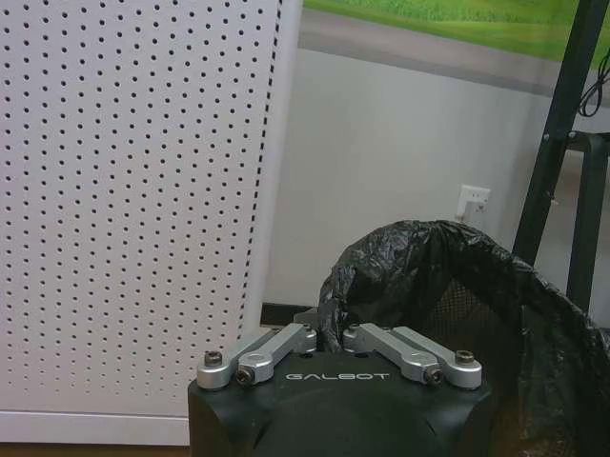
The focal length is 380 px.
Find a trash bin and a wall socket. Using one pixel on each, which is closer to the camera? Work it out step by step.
Trash bin: pixel (437, 278), depth ~ 29.2 cm
Wall socket: pixel (475, 195), depth ~ 98.2 cm
Depths: 29.2 < 98.2
Closer: trash bin
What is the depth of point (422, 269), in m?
0.28
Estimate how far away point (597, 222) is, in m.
0.75
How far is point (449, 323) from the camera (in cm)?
30.0
